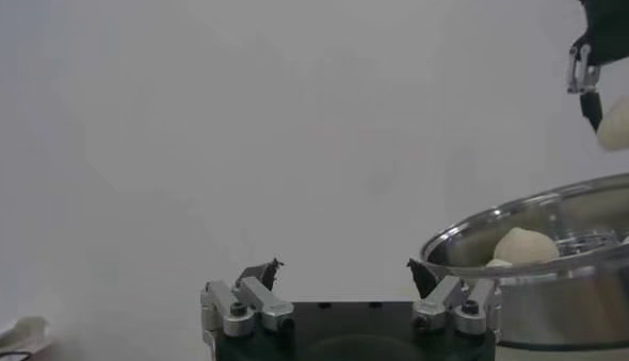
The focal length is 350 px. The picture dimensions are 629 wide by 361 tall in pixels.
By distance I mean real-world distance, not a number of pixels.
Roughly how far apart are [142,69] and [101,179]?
0.208 meters

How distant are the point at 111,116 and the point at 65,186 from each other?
14.8cm

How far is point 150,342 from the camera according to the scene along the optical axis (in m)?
0.637

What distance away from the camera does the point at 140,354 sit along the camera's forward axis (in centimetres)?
63.6

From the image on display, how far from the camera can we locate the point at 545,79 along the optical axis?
68.8 centimetres

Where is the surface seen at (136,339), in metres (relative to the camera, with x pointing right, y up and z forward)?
(-0.321, -0.287, 0.636)

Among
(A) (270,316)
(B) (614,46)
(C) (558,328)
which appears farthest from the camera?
(B) (614,46)

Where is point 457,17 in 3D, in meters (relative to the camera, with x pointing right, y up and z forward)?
(0.282, 0.320, 0.682)

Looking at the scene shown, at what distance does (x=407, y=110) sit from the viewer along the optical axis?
2.201ft

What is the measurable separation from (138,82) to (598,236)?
74.9 cm

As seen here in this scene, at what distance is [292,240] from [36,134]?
1.593ft

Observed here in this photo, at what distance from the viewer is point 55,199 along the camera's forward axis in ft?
2.058

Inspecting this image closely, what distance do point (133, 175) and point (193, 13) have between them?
0.311 m

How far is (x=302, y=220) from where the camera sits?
653 mm

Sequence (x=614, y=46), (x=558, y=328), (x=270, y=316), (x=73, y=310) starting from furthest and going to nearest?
1. (x=73, y=310)
2. (x=614, y=46)
3. (x=558, y=328)
4. (x=270, y=316)

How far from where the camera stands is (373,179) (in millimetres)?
663

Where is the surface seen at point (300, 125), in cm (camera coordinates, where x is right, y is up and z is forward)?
(-2.6, 10.3, 65.5)

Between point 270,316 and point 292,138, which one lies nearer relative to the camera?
point 270,316

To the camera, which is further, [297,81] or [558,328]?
[297,81]

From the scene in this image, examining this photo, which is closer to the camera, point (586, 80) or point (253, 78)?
point (586, 80)

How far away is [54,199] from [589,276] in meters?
0.762

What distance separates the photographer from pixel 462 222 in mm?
491

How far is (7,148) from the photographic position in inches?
24.49
